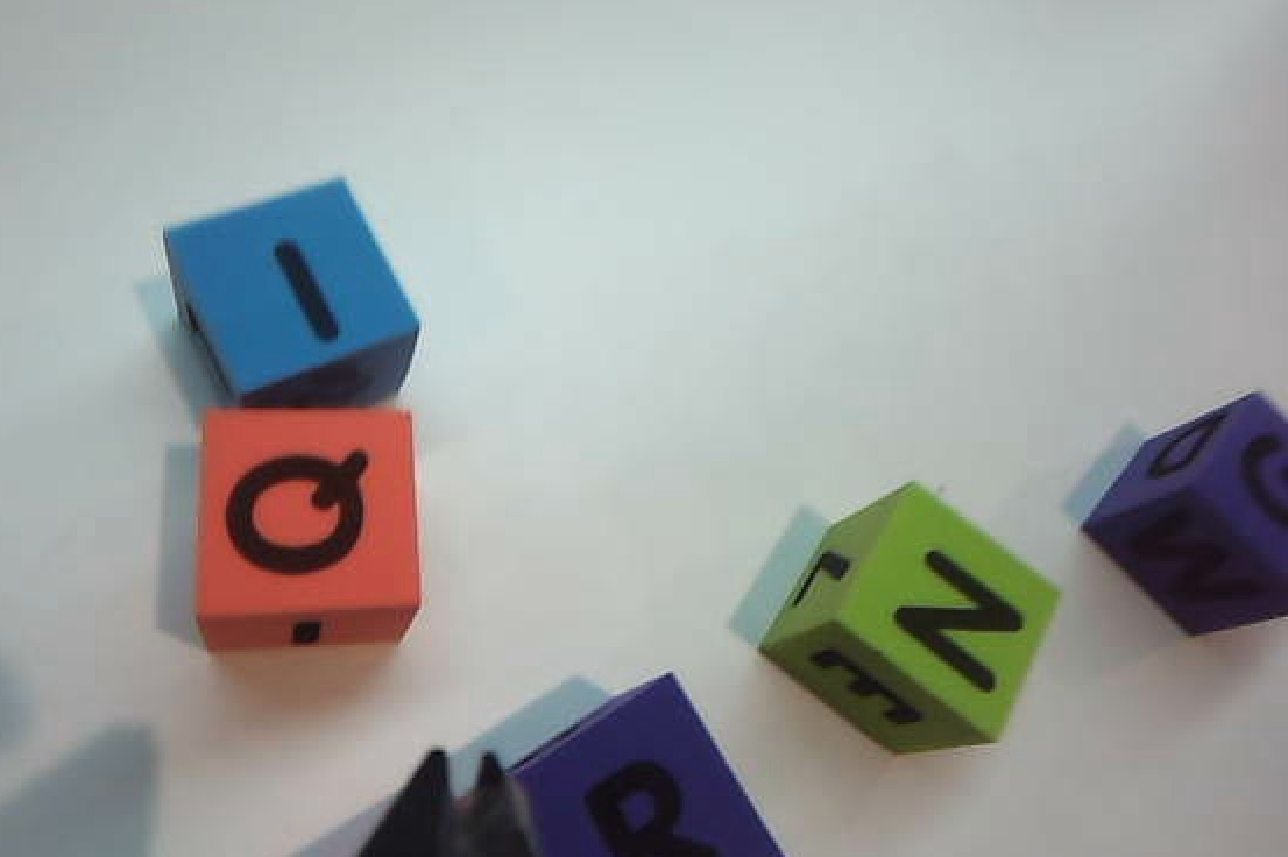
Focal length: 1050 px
The breadth of the orange block at <306, 548> is about 5.0 centimeters.
